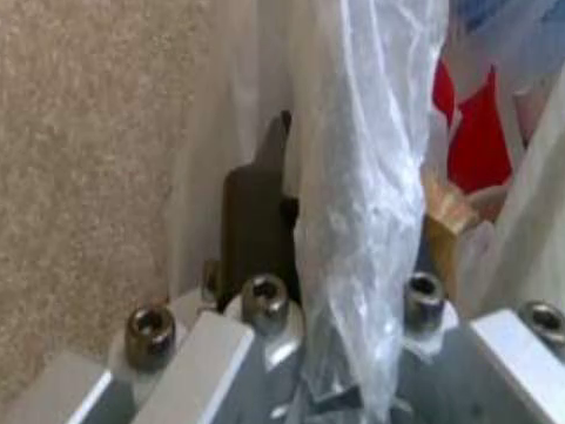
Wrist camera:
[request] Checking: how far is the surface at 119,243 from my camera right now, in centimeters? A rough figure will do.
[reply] I'd say 38 centimeters.
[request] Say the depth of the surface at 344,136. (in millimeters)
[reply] About 112 millimeters.
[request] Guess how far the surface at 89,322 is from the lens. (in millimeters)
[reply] That's 370 millimeters.
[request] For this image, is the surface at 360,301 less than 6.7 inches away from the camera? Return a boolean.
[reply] true
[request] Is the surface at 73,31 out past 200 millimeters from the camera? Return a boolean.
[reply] true
